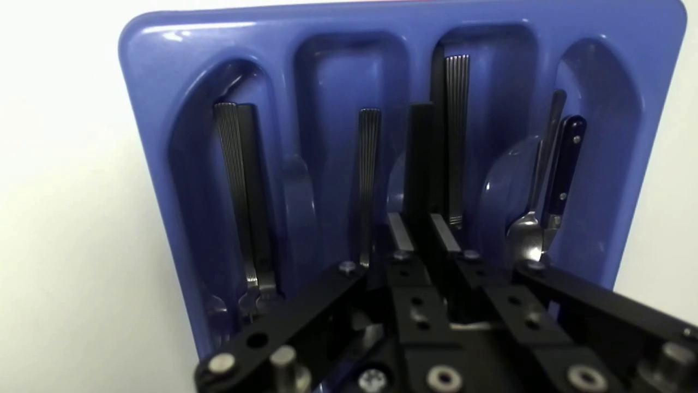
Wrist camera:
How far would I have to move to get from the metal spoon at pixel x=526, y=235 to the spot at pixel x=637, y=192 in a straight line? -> approximately 0.072 meters
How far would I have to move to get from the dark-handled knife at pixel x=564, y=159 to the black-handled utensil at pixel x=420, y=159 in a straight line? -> approximately 0.160 meters
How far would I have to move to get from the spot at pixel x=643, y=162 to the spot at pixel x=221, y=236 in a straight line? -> approximately 0.270 meters
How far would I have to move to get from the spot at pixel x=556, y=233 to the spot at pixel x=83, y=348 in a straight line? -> approximately 0.365 meters
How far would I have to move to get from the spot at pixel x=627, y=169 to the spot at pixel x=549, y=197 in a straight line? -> approximately 0.051 meters
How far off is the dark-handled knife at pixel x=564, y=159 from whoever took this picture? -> approximately 0.259 meters
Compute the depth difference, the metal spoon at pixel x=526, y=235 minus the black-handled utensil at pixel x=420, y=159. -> approximately 0.121 meters
